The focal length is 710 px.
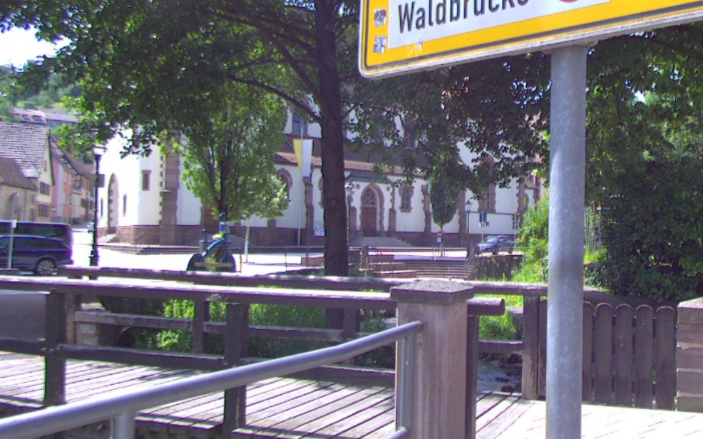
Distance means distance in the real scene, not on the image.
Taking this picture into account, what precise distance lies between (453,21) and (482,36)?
0.18m

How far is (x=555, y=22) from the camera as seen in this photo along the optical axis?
2475 mm

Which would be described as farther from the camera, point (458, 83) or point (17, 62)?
point (458, 83)

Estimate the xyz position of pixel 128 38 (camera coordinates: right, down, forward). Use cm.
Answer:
(-315, -252, 1082)

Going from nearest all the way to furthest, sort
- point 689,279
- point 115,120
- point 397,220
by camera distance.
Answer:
point 689,279 → point 115,120 → point 397,220

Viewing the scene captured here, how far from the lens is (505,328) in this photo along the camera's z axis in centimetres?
1679

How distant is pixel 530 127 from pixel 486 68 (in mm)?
2799

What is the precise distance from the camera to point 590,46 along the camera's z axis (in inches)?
103

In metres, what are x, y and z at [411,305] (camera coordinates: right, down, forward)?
(2.55, 3.42, 29.22)

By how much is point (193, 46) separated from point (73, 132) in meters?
4.60

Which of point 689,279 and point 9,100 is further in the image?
point 689,279

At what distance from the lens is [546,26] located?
249cm

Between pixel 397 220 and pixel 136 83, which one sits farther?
pixel 397 220

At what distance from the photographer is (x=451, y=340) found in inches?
722

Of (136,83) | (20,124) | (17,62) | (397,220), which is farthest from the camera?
(20,124)

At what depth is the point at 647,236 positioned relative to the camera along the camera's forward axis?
42.0ft

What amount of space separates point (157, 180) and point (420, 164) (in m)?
40.6

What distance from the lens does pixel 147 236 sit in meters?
53.3

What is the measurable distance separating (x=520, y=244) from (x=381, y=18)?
19498 millimetres

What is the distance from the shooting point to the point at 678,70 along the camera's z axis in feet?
51.9

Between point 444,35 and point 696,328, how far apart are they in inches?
298

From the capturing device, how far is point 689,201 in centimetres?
1243

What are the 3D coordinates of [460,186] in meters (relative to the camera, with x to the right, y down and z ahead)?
(2.67, -0.78, 16.98)
